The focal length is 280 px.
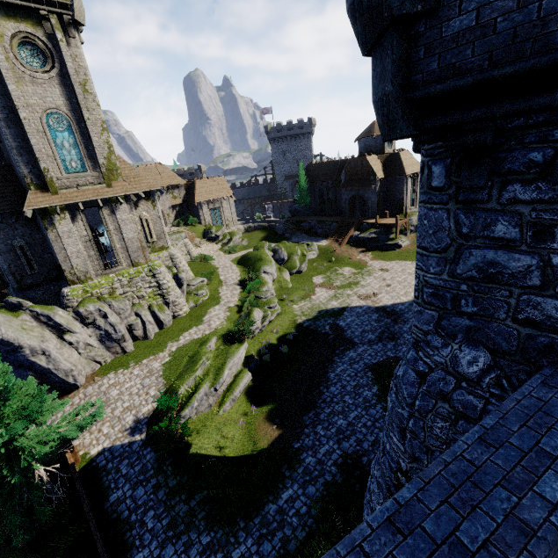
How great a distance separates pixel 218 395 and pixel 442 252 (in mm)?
15870

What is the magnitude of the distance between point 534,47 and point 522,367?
4.35 metres

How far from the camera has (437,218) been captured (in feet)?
15.3

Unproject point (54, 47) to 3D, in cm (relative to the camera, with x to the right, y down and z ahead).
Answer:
(-1407, -1454, 1766)

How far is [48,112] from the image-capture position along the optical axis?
18.0 metres

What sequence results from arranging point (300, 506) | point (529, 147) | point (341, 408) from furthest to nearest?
1. point (341, 408)
2. point (300, 506)
3. point (529, 147)

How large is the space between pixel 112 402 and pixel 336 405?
44.6 ft

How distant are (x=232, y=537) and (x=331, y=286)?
23.9 m

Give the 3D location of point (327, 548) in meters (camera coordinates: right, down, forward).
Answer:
(1.85, 10.24, 10.67)

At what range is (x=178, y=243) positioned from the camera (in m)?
35.1

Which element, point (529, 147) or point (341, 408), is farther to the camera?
point (341, 408)

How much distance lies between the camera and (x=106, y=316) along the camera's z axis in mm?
20156

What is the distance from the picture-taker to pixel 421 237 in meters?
5.02

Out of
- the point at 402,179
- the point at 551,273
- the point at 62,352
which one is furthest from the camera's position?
the point at 402,179

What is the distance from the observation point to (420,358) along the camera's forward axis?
5620 millimetres

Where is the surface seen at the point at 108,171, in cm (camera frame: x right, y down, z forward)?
(-1267, -800, 2098)

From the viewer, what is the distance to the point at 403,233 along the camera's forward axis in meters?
41.1

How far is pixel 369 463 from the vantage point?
13513mm

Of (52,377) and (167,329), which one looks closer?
(52,377)

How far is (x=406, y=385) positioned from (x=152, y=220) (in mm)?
26433

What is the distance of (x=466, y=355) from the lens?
4.88 meters

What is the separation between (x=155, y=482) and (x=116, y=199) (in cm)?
1871

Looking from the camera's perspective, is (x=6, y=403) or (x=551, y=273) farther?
(x=6, y=403)
